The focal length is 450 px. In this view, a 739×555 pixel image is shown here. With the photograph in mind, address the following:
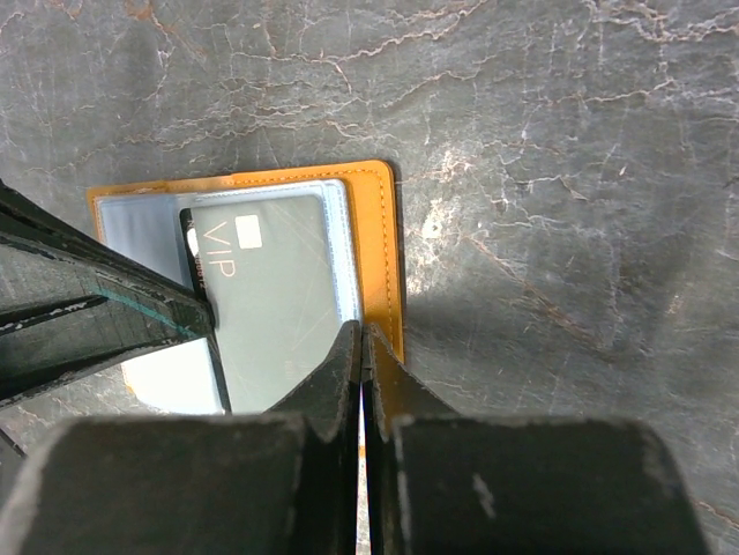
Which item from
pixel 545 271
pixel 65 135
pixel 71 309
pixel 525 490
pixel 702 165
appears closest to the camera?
pixel 525 490

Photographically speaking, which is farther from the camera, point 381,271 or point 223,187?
point 223,187

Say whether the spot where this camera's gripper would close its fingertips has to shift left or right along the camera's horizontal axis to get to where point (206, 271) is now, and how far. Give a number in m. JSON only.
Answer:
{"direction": "left", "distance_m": 0.059}

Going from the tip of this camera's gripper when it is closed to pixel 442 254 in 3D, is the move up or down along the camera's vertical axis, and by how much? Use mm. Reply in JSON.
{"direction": "up", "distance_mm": 25}

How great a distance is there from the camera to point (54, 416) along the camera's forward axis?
288mm

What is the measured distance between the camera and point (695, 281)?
10.8 cm

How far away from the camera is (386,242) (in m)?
0.144

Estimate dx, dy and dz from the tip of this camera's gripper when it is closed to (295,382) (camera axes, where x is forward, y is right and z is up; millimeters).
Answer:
(18, -25, -20)

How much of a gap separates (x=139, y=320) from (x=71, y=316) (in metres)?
0.020

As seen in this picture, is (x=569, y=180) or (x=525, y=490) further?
(x=569, y=180)

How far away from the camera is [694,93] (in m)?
0.102

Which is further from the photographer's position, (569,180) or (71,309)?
(71,309)

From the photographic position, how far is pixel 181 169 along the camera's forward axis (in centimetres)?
18.7

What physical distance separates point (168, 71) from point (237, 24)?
40 mm

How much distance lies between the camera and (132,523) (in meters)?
0.029

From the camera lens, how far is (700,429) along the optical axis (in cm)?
11.3

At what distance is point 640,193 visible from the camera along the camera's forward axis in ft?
0.362

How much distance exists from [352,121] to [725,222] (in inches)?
4.09

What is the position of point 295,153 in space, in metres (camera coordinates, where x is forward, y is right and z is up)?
(0.158, -0.025, 0.044)

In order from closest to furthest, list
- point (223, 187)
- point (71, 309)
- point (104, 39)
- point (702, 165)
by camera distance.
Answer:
point (702, 165) → point (71, 309) → point (223, 187) → point (104, 39)

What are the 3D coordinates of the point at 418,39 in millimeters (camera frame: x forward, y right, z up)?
(130, 15, 69)

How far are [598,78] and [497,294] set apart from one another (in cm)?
6.1

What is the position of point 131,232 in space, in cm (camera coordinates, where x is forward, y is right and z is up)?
(19.2, -10.1, 2.0)

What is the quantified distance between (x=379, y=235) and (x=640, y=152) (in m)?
0.074

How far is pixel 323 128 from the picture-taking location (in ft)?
0.494

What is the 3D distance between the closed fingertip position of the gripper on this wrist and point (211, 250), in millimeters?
65

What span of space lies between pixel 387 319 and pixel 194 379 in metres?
0.094
